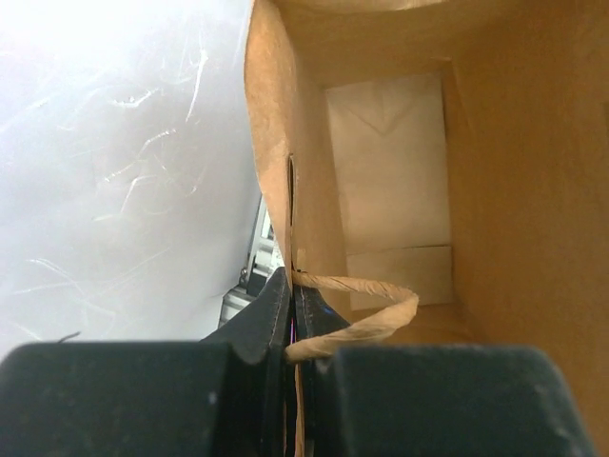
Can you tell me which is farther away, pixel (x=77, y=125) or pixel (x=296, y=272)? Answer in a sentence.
Depth comparison of pixel (x=77, y=125) and pixel (x=296, y=272): the farther is pixel (x=77, y=125).
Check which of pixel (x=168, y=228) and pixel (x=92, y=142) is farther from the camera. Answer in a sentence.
Of pixel (x=168, y=228) and pixel (x=92, y=142), the camera is farther from pixel (x=168, y=228).
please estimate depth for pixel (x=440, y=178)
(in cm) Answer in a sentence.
The z-distance from the camera to pixel (x=440, y=178) is 26.0 cm.
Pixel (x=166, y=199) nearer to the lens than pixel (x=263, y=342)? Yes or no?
no
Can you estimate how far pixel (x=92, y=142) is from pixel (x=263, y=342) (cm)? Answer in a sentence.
A straight line from pixel (x=263, y=342) to pixel (x=92, y=142) would be 21.6 cm long.
